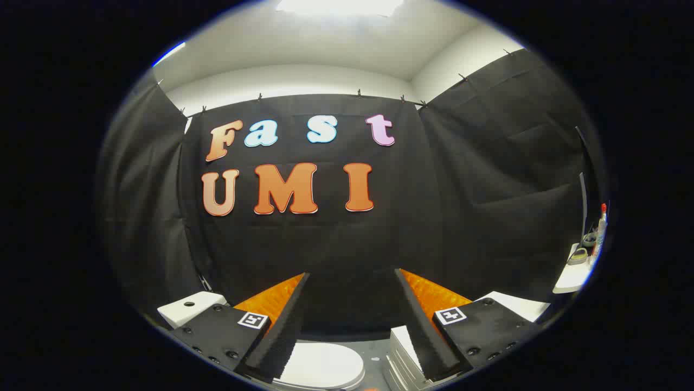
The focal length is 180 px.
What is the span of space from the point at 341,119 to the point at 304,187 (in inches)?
27.15

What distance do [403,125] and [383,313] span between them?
5.487 feet

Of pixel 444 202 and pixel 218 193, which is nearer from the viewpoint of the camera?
pixel 218 193

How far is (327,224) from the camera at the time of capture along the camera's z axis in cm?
102.3

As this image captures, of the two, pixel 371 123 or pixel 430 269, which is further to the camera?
pixel 371 123

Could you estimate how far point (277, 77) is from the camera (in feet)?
6.771

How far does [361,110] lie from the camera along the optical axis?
4.252 ft

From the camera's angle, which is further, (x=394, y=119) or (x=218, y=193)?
(x=394, y=119)

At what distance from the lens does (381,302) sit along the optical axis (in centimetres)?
98.1

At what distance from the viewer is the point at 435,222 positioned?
1.125 meters

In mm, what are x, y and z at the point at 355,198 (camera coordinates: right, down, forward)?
(21, -30, 1089)

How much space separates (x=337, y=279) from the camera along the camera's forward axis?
97.1 centimetres

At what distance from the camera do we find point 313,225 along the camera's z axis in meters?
1.009

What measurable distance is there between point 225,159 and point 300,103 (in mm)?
776

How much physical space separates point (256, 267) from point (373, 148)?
1.216 m

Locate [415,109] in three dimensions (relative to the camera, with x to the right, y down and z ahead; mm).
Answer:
(627, -1062, 1459)

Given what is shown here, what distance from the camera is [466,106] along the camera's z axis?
3.224ft

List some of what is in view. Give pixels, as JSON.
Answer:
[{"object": "white toilet lid", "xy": [325, 365]}, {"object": "spray bottle", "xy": [601, 231]}, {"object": "white shelf", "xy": [572, 277]}]
